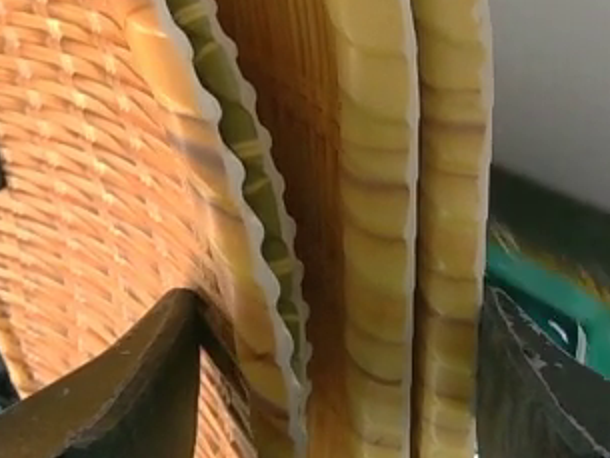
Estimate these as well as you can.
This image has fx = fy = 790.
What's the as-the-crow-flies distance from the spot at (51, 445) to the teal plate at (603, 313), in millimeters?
150 mm
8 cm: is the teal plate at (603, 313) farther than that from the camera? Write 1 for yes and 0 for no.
1
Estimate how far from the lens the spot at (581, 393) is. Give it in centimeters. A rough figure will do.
9 cm
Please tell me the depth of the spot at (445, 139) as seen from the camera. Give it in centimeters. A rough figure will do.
12 cm
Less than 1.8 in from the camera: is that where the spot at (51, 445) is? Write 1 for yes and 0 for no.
0
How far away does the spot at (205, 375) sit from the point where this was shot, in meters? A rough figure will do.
0.10 m
